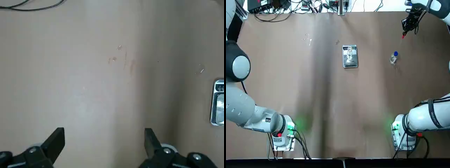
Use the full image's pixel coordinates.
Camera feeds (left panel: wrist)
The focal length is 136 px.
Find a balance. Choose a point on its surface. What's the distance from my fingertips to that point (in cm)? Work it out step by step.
Where the fingertips would meet: at (105, 129), depth ≈ 15.6 cm
Balance: at (218, 103), depth ≈ 58.3 cm
Forward = object depth - fingertip depth = 58.3 - 15.6 = 42.7 cm
Right of the fingertips ≈ 46.9 cm
Down from the fingertips ≈ 2.7 cm
Total distance = sqrt(forward^2 + right^2 + down^2) = sqrt(42.7^2 + 46.9^2 + 2.7^2) = 63.5 cm
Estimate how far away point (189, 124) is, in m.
0.622
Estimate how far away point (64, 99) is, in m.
0.625
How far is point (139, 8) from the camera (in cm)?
56.6
